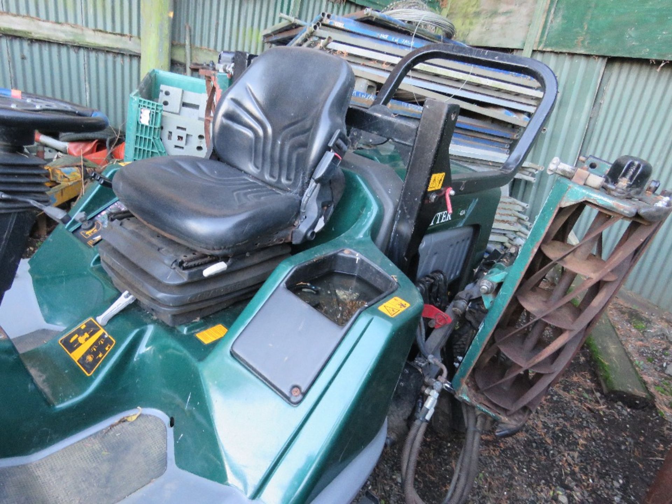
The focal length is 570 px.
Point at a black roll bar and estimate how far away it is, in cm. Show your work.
Pixel: (491, 62)
Opposite edges: (419, 48), (531, 144)
Size in the image = sqrt((531 - 419)**2 + (144 - 48)**2) = 148 px
True size ~ 46.5 cm
Distance = focal length * true size / size in the image = 570 * 46.5 / 148 = 179.1 cm
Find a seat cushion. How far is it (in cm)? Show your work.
Pixel: (205, 203)
Opposite edges: (113, 180), (293, 224)
Size in the image = sqrt((293 - 113)**2 + (224 - 180)**2) = 185 px
True size ~ 46.0 cm
Distance = focal length * true size / size in the image = 570 * 46.0 / 185 = 141.7 cm
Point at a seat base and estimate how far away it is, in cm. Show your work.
Pixel: (179, 273)
Opposite edges: (101, 259), (260, 285)
Size in the image = sqrt((260 - 101)**2 + (285 - 259)**2) = 161 px
True size ~ 40.1 cm
Distance = focal length * true size / size in the image = 570 * 40.1 / 161 = 142.0 cm
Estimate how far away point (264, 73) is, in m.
1.730
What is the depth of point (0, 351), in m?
1.272
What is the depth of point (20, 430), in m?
1.285
